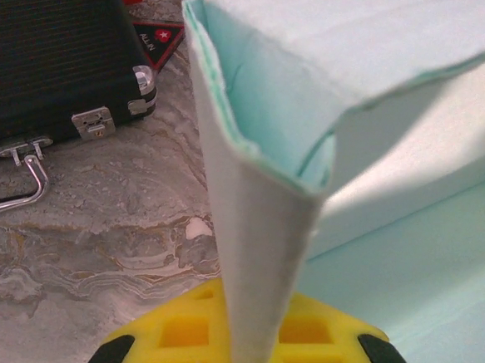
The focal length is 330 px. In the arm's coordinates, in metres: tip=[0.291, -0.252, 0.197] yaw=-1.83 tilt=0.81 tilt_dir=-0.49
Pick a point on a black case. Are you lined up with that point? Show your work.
Black case: pixel (55, 47)
Going straight down, the gripper lands at: (191, 296)
Offset right in the image ≈ -0.108 m
Offset up in the image ≈ 0.163 m
Image right, in the arm's axes = (cos(yaw), sin(yaw)) = (cos(-1.83), sin(-1.83)) = (-0.256, -0.967)
Image up, in the arm's axes = (-sin(yaw), cos(yaw)) = (0.967, -0.256)
Move = offset right × image right + offset up × image up = -0.108 × (-0.256, -0.967) + 0.163 × (0.967, -0.256) = (0.185, 0.063) m
New position = tip + move = (0.291, -0.252) + (0.185, 0.063) = (0.476, -0.189) m
Distance to move = √(0.185² + 0.063²) = 0.195 m
Lined up (within 0.02 m)? 0.195 ≥ 0.02, so no
